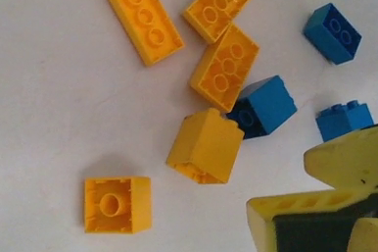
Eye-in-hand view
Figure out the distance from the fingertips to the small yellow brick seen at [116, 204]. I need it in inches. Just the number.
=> 5.4
